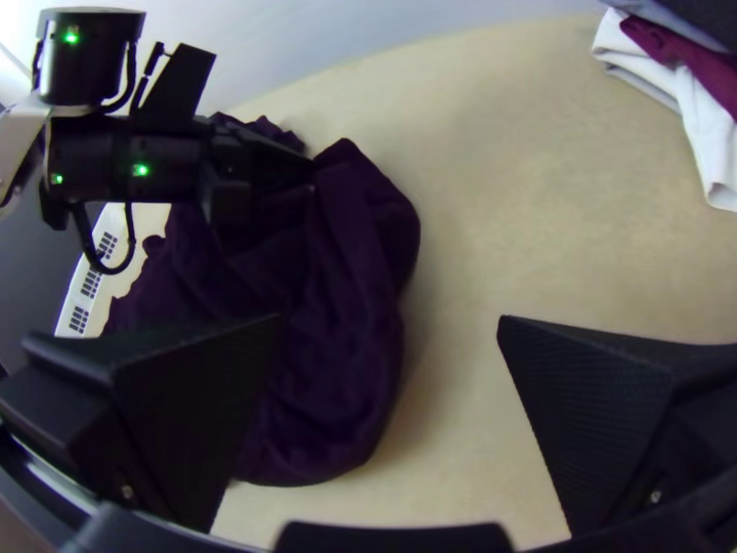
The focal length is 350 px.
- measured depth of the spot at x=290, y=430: 0.202 metres.
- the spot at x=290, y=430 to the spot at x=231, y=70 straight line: 0.654 metres.
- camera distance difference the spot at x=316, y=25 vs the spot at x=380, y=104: 0.110 metres.
